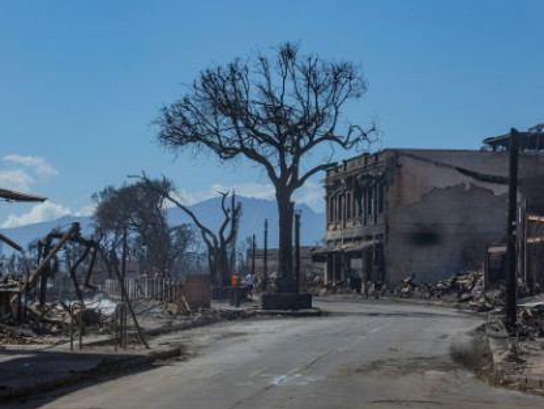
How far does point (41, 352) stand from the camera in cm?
2270

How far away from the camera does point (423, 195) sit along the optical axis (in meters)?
72.2

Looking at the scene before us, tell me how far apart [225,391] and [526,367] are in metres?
7.05

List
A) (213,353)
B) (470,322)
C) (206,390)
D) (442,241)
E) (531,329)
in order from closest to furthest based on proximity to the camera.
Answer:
(206,390) < (213,353) < (531,329) < (470,322) < (442,241)

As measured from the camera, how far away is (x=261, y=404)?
46.7 ft

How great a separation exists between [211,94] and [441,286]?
1751cm

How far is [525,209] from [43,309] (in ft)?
84.8

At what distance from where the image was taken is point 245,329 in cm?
3479

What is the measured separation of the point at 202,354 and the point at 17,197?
562cm

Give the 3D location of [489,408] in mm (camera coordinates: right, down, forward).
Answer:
(2791, 2611, 14113)

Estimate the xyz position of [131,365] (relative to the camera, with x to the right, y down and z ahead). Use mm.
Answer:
(-2732, 3112, 21009)

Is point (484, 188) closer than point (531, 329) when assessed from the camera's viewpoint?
No

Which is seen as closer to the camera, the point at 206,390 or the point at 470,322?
the point at 206,390

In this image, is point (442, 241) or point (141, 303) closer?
point (141, 303)

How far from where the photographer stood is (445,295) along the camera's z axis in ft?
204

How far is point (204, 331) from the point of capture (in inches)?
1360

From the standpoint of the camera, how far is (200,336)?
31666 millimetres

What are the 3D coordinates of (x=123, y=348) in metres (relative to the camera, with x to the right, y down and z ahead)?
(-3.30, 3.19, 24.03)

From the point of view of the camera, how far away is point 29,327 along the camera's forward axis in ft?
93.0

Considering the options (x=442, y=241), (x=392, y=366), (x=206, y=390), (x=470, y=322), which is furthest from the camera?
(x=442, y=241)

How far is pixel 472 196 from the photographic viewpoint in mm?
72040

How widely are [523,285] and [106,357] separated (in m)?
31.5

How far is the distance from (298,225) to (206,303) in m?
13.7
